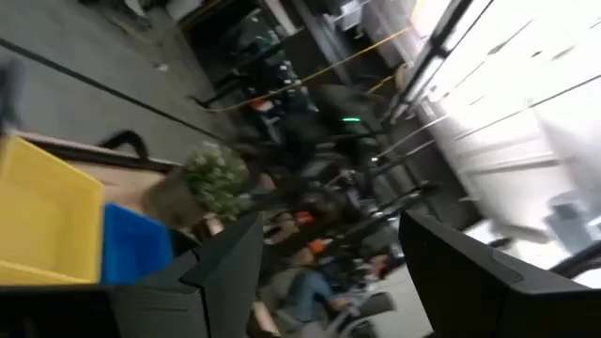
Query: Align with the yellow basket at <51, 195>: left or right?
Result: Left.
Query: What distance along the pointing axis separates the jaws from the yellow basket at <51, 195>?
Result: It's 25.1 centimetres.
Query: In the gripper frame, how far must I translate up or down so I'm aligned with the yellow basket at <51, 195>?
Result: Move the gripper 10.3 centimetres down.
